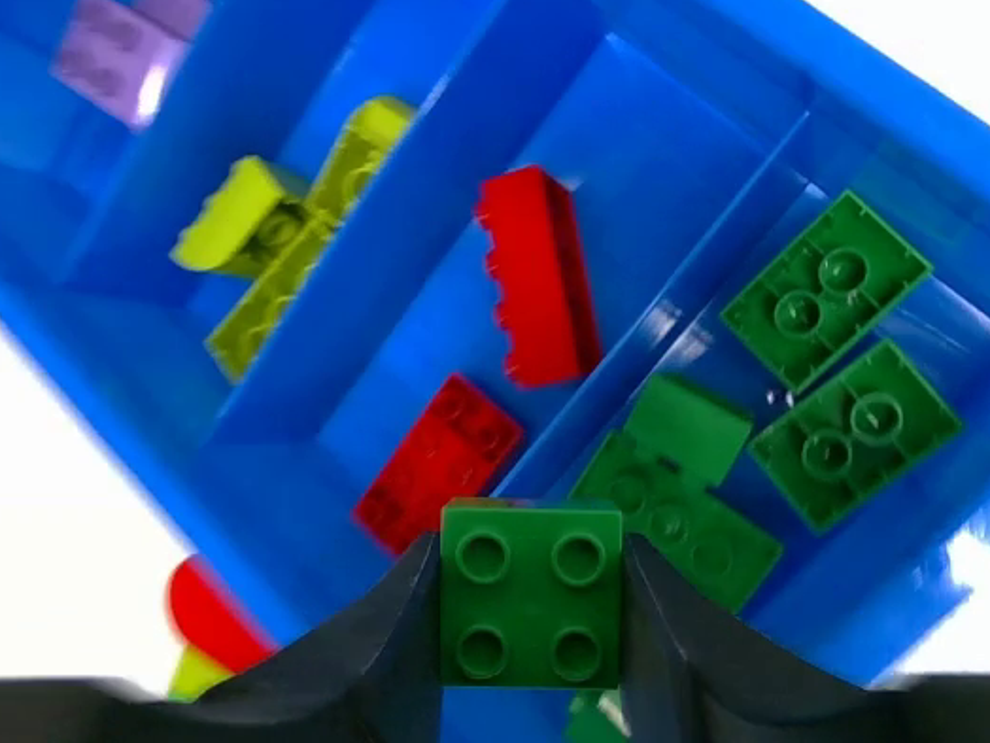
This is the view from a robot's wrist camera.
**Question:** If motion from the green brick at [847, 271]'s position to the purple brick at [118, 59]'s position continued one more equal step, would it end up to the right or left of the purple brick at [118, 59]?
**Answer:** Left.

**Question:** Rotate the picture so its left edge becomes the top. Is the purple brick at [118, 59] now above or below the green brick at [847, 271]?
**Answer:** Above.

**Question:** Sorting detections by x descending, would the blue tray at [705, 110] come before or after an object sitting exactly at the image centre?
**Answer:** Before.

